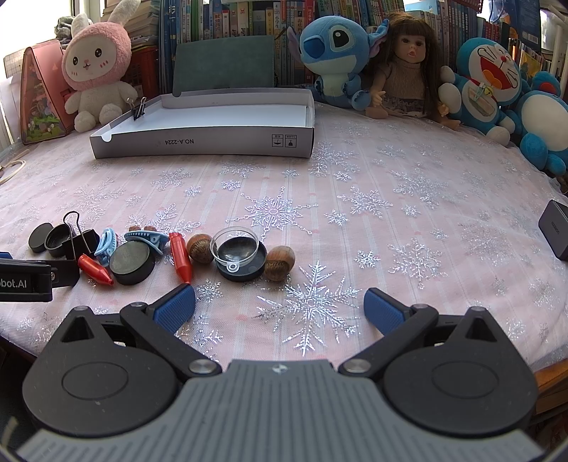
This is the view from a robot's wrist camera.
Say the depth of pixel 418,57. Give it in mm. I'd say 379 mm.
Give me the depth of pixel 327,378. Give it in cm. I'd say 5.2 cm.
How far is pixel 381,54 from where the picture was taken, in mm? It's roughly 402 mm from the lens.
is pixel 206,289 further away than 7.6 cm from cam Yes.
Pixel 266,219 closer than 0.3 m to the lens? Yes.
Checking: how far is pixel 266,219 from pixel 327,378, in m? The distance is about 0.162 m.
